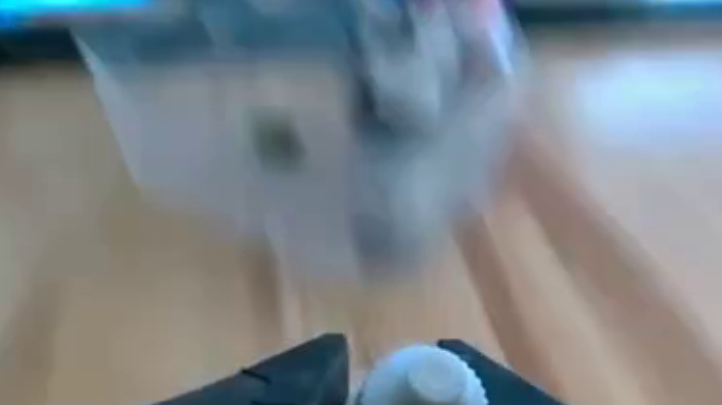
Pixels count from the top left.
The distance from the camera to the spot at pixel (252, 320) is 270 millimeters.
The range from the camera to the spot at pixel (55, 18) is 511 millimeters.
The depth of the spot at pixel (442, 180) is 307 millimeters.
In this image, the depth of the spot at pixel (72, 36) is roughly 501 millimeters.
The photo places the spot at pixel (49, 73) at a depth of 489 millimeters.
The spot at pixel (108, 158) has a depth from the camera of 383 millimeters.
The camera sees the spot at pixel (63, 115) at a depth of 429 millimeters.
